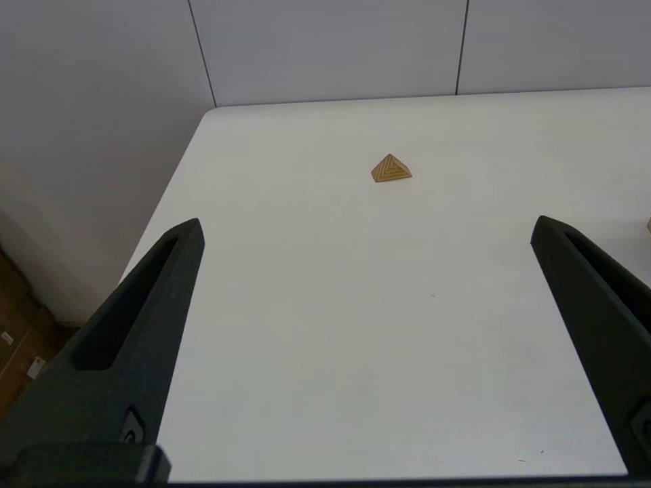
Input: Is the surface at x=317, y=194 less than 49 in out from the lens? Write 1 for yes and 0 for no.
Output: 1
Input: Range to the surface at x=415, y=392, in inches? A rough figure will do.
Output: around 13 in
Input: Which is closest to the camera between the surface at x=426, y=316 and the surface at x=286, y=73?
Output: the surface at x=426, y=316
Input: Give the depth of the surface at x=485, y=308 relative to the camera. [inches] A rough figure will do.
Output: around 15 in
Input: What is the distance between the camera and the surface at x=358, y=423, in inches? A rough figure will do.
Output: around 13 in
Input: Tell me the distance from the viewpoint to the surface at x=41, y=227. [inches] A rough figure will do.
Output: around 39 in
